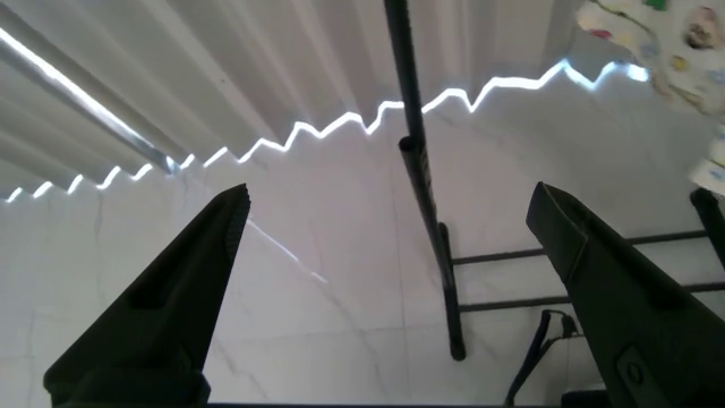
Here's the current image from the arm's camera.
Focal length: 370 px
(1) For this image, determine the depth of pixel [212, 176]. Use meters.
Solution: 1.465 m
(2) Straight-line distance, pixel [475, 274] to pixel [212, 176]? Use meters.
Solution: 1.053 m
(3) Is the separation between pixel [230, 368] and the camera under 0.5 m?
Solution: nope
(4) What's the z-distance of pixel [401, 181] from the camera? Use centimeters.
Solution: 125.2 cm
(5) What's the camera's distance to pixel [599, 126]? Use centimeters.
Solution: 115.8 cm
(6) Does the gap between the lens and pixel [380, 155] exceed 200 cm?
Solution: nope
